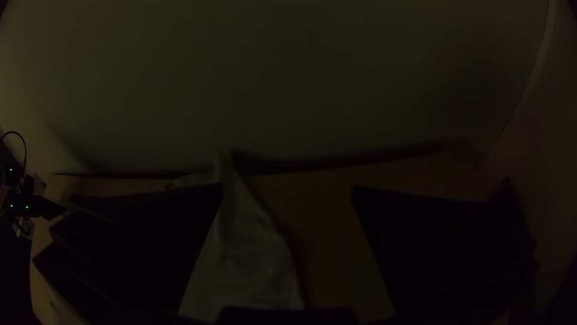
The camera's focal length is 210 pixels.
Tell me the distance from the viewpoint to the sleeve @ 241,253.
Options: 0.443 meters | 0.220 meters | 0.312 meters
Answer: 0.220 meters
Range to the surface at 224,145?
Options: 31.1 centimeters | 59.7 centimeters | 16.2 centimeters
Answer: 31.1 centimeters
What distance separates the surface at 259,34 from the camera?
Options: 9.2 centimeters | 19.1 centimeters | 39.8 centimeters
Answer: 19.1 centimeters
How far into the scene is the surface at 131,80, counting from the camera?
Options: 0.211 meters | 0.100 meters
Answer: 0.211 meters
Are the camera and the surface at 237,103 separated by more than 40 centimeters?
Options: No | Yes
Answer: No
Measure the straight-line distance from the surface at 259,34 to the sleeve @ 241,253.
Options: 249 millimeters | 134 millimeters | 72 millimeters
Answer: 249 millimeters
